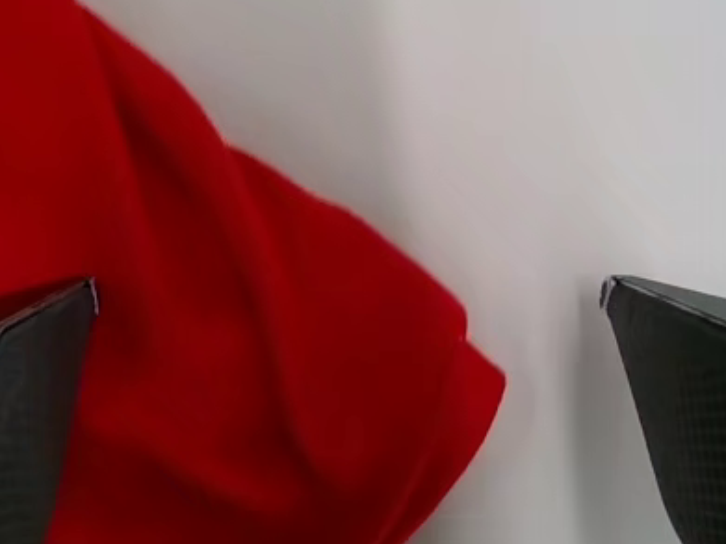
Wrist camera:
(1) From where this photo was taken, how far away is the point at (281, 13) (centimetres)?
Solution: The depth is 10.3 cm.
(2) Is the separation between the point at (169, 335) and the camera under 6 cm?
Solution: No.
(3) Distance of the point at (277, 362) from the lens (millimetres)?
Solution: 96 mm from the camera.
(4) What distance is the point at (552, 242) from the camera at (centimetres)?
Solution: Its depth is about 10.8 cm.
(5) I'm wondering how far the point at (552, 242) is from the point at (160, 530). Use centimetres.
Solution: About 6.7 cm, straight-line.
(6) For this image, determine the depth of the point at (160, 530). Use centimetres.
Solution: Estimated at 9.4 cm.
